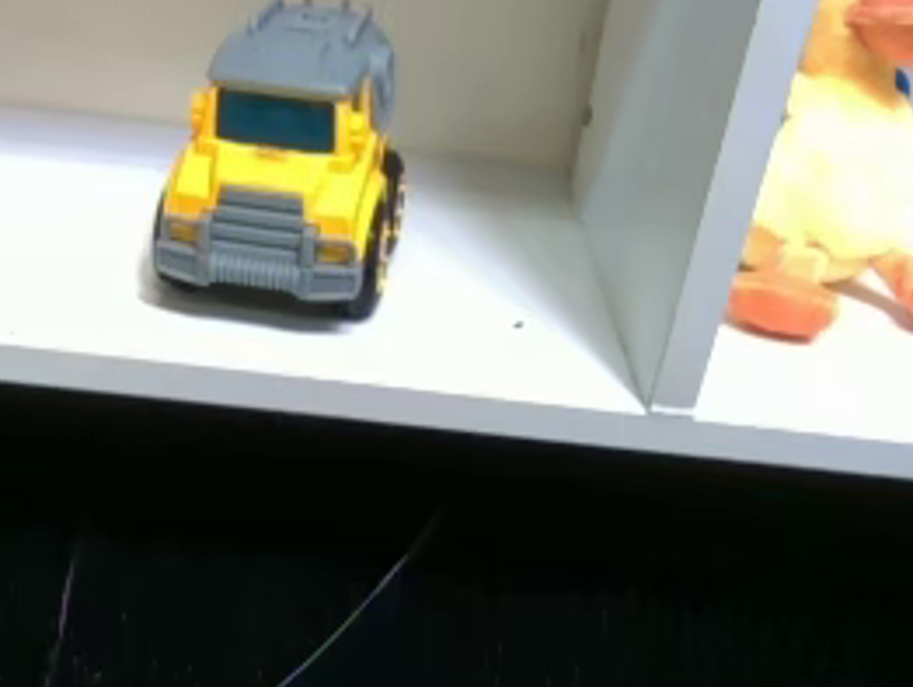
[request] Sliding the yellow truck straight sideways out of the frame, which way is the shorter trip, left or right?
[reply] left
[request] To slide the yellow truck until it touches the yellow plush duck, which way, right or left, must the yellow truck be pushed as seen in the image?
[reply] right
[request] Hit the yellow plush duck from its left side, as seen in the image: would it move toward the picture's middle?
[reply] no
